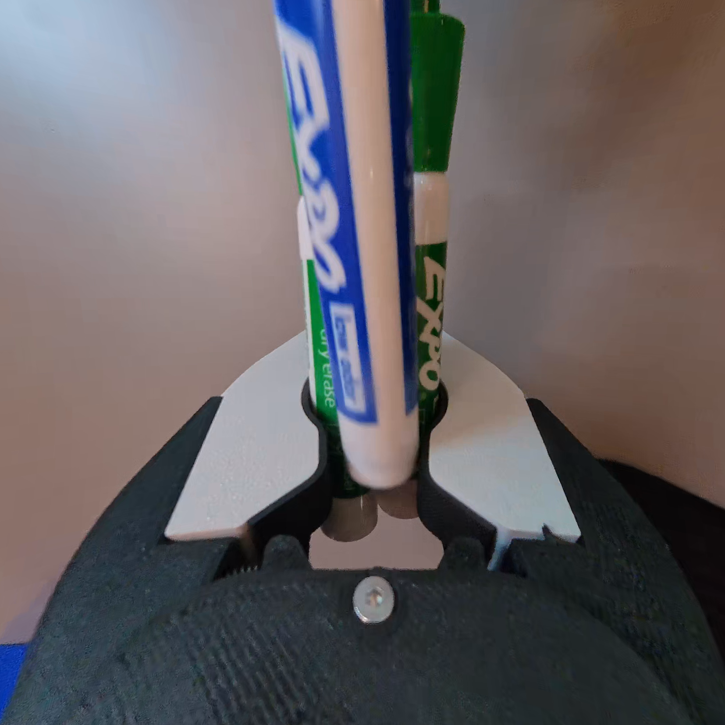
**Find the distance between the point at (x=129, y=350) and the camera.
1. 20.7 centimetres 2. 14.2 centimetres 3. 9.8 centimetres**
1

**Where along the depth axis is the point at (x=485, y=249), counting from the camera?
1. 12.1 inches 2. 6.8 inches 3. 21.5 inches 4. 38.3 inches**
2

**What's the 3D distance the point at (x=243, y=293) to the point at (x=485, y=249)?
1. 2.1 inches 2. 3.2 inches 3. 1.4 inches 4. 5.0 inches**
4

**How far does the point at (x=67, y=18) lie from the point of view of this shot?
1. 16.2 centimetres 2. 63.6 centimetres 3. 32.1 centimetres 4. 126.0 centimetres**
1

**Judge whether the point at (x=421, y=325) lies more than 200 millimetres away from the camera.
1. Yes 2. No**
2

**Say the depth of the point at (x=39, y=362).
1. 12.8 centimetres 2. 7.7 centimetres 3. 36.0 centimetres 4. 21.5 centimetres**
4

